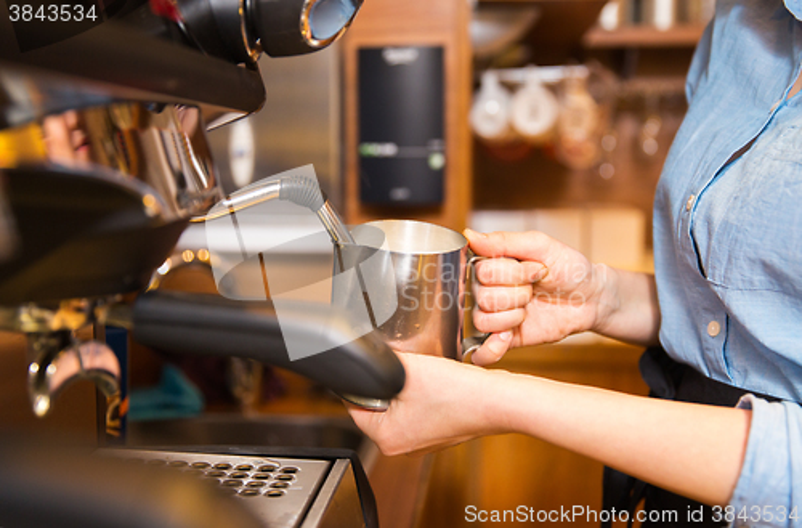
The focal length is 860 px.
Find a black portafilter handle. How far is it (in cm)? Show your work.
Position in the image: (267, 339)
Edges: (135, 307), (405, 374)
Size in the image = √((405 − 135)² + (374 − 307)²) = 278 px
True size ≈ 14.4 cm
Distance from the camera = focal length × true size ÷ size in the image = 860 × 14.4 ÷ 278 = 44.5 cm
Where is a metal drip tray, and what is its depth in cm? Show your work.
Position in the image: (268, 485)
Edges: (101, 450), (358, 504)
Size in the image = √((358 − 101)² + (504 − 450)²) = 263 px
True size ≈ 16.5 cm
Distance from the camera = focal length × true size ÷ size in the image = 860 × 16.5 ÷ 263 = 54.0 cm
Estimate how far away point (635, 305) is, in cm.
76.1
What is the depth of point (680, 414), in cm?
55.7
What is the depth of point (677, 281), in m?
0.70
